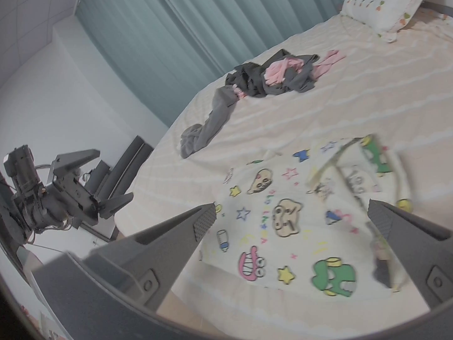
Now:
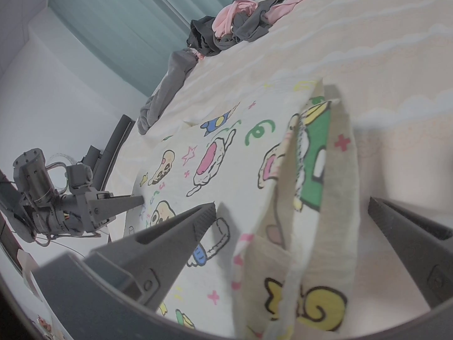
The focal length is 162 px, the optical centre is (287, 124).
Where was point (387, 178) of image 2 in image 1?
[410, 171]
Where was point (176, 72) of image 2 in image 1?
[222, 107]
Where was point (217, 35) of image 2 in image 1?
[268, 82]
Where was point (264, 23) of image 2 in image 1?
[310, 79]
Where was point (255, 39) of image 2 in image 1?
[305, 91]
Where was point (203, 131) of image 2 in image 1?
[298, 159]
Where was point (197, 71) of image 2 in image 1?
[244, 108]
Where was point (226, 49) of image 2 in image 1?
[276, 95]
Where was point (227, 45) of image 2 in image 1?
[277, 91]
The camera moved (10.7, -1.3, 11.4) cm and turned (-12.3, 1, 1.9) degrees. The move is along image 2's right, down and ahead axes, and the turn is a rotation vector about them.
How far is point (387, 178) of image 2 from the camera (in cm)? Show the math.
In image 1: (410, 171)
Lens distortion: too large to triangulate
Depth ≈ 7.8 cm
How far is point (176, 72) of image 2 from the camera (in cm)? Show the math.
In image 1: (222, 107)
Lens distortion: too large to triangulate
Depth ≈ 47.7 cm
